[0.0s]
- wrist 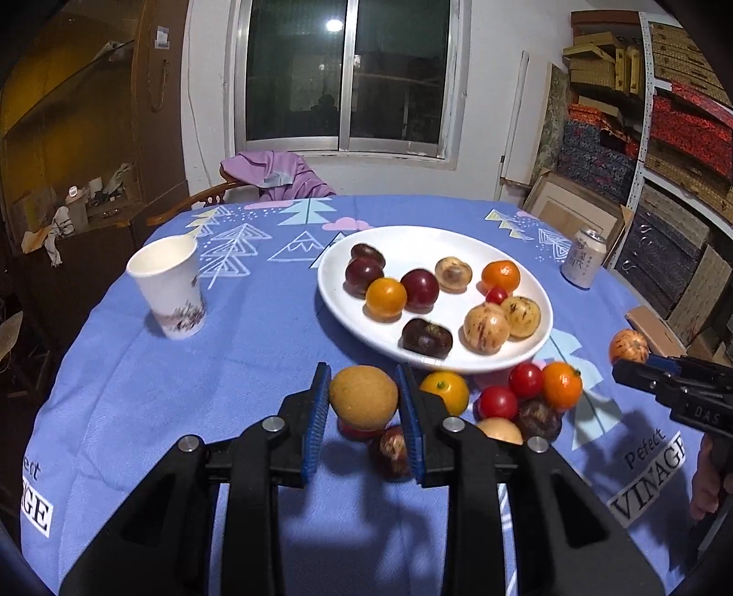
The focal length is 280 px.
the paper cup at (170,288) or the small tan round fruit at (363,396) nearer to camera The small tan round fruit is nearer.
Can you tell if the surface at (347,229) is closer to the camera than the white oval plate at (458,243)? No
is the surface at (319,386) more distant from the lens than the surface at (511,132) No
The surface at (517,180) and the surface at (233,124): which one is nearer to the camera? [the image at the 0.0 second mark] Closer: the surface at (233,124)
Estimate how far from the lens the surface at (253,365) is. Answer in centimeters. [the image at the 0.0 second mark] Estimated at 22.3cm.
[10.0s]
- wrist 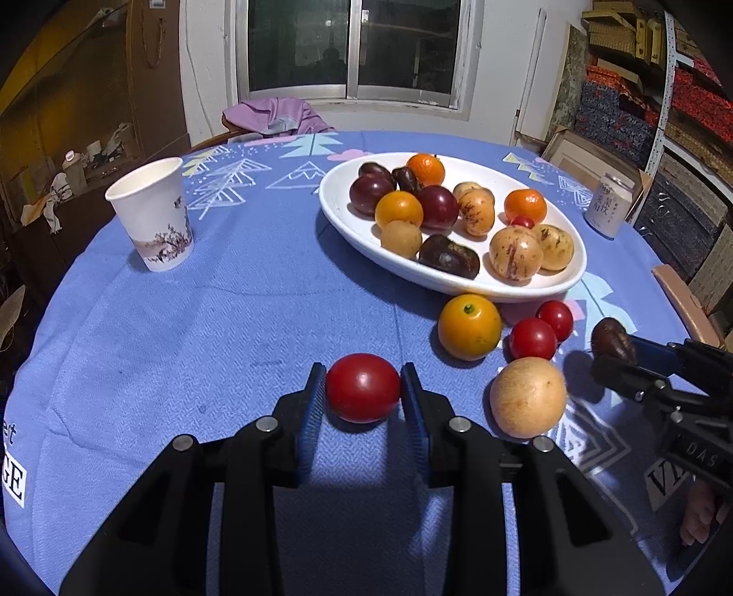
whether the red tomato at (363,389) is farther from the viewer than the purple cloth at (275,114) No
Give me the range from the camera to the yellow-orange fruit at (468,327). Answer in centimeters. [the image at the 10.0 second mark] 13.7cm, roughly.
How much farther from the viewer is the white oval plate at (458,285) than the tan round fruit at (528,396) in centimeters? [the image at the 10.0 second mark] It's 3.7cm farther away.
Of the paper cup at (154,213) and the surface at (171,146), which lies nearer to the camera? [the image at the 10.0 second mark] The paper cup at (154,213) is closer.
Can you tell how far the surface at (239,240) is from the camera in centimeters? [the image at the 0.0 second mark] That's 40.8cm.
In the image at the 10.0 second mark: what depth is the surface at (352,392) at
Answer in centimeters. 10.8cm.
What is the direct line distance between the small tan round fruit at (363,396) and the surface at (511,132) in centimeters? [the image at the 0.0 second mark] Best guess: 165.0cm.
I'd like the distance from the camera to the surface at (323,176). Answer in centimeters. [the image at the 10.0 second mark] The depth is 33.5cm.
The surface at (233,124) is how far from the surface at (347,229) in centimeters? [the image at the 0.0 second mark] Roughly 117.4cm in a straight line.
